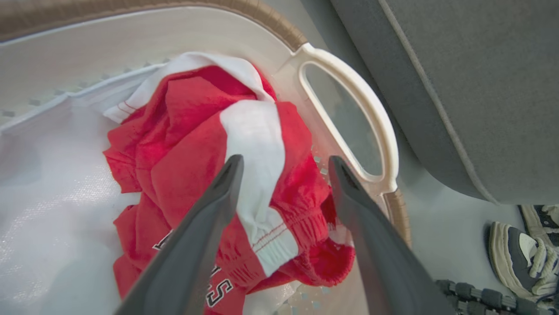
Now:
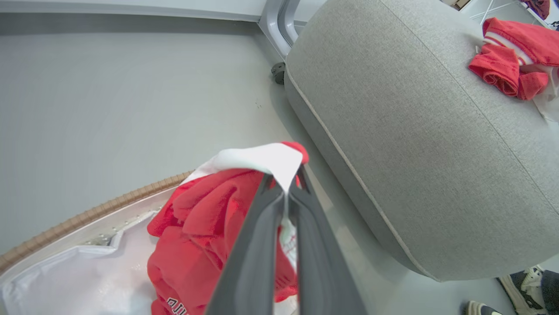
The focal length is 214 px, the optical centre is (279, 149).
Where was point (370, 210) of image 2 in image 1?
[426, 115]
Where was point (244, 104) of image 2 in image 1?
out of view
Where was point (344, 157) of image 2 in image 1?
[403, 32]
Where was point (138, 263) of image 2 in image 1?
[72, 194]
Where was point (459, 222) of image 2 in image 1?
out of view
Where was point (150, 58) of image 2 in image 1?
out of view
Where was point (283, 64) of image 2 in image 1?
out of view
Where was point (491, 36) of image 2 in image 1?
out of view
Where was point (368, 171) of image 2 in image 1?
[443, 51]
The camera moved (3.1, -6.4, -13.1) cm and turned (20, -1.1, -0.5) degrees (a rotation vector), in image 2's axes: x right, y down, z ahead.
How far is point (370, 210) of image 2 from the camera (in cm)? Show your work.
Match in image 1: (426, 115)
Lens distortion: small
Without the rotation = (426, 115) rotated by (-20, 1.1, 0.5) degrees = (433, 192)
Shift in x = 433 − 370 = 63 px
Pixels from centre = 433 − 279 = 154 px
Depth = (focal length × move right − pixels from centre × move ahead) ÷ shift = (214 × 3.1 − 154 × (-13.1)) ÷ 63 = (663.4 − (-2017.4)) ÷ 63 = 2680.8 ÷ 63 = 42.6 cm
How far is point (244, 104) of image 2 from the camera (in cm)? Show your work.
Match in image 1: out of view, so can't triangulate
Depth by eye ≈ 52.8 cm
